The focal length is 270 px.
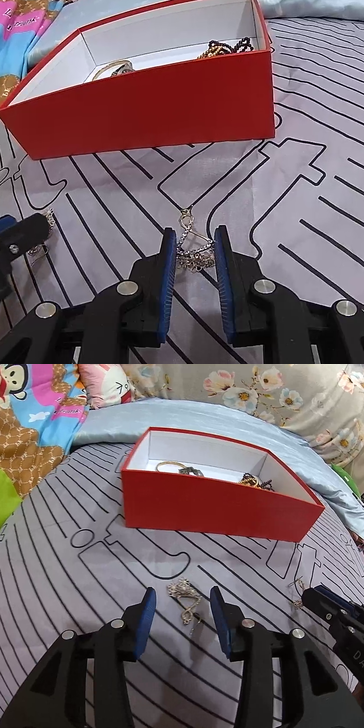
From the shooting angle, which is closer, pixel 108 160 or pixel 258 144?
pixel 258 144

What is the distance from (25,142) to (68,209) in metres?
0.089

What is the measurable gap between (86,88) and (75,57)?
18.5 cm

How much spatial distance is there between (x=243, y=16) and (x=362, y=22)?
182mm

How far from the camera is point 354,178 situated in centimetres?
13.8

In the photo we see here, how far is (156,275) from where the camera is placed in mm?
89

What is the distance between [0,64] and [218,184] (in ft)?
1.722

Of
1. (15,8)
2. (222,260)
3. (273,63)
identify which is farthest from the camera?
(15,8)

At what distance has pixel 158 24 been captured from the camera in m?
0.284

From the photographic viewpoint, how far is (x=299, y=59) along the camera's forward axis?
226 millimetres

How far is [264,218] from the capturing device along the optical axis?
0.143 metres

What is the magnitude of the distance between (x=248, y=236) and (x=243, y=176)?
0.133ft

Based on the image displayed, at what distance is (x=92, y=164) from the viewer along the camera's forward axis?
209mm

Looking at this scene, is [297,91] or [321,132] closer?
[321,132]

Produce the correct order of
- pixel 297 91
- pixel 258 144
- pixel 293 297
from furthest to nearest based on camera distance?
pixel 297 91 → pixel 258 144 → pixel 293 297

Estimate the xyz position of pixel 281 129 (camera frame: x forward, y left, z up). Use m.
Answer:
(0.178, -0.070, 0.037)

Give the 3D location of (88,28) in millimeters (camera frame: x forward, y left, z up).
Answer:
(296, 126, 200)

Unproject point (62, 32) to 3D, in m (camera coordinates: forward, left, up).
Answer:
(0.425, 0.236, 0.284)

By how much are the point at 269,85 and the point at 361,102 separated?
3.77 inches

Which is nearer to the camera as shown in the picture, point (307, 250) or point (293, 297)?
point (293, 297)

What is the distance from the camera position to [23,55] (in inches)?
16.52

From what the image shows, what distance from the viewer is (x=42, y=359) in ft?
0.161

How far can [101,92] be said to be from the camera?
162 millimetres
